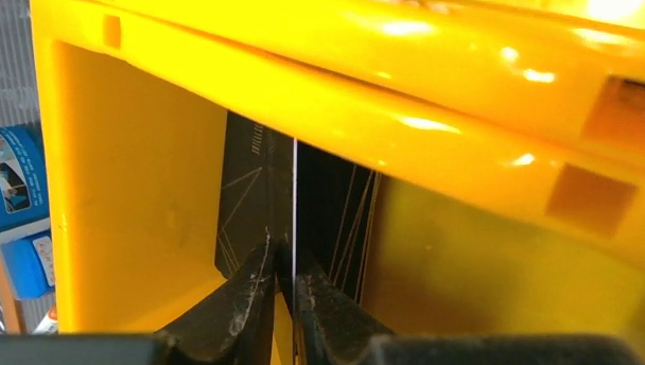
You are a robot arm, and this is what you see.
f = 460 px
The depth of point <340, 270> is 14.7cm.
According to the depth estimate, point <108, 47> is 9.4cm from the camera.
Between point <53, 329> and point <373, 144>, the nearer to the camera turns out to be point <373, 144>.
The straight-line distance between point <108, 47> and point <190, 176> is 7.0cm.
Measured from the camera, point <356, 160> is 6.7cm away.
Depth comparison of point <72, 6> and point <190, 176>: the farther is point <190, 176>.
